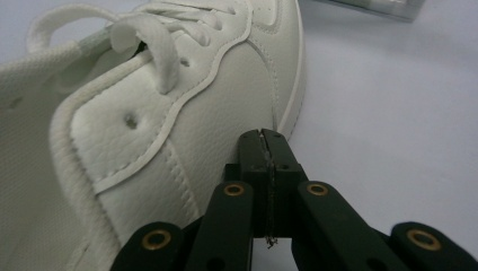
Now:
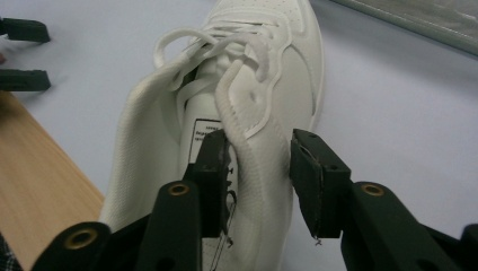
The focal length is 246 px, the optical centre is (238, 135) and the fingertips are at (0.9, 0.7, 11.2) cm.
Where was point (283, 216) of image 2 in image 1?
[91, 183]
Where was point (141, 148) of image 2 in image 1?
out of view
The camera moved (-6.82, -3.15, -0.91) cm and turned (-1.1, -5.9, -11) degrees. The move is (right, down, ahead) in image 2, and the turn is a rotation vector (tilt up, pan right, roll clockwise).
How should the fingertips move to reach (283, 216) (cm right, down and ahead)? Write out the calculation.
Match in image 1: (91, 183)
Lens distortion: small
Corrected for the turn = (91, 183) rotated by (1.1, 5.9, 11) degrees = (118, 151)
Parallax in x = 118 - 283 = -165 px
Pixels from centre = 118 - 238 = -120 px
Depth = (focal length * move right - pixels from centre * move ahead) / parallax = (246 * (-6.82) - (-120) * (-0.91)) / (-165) = (-1677.72 - 109.2) / (-165) = -1786.92 / (-165) = 10.8 cm
Right of the camera = (x - centre x) * depth / focal length = (283 - 238) * 10.8 / 246 = 2.0 cm
Down from the camera = (y - centre y) * depth / focal length = (216 - 135) * 10.8 / 246 = 3.6 cm
From the fingertips = (right, down, depth) - fingertips = (2.0, 3.6, 10.8) - (0.9, 0.7, 11.2) = (1.1, 2.9, -0.4) cm
If I closed now, would that point be between the fingertips? no
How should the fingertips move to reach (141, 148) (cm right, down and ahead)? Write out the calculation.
Match in image 1: out of view, so can't triangulate
Depth by eye ≈ 12.1 cm
Right of the camera = (x - centre x) * depth / focal length = (141 - 238) * 12.1 / 246 = -4.8 cm
Down from the camera = (y - centre y) * depth / focal length = (148 - 135) * 12.1 / 246 = 0.6 cm
From the fingertips = (right, down, depth) - fingertips = (-4.8, 0.6, 12.1) - (0.9, 0.7, 11.2) = (-5.7, -0.1, 0.9) cm
If I closed now, would that point be between the fingertips? no
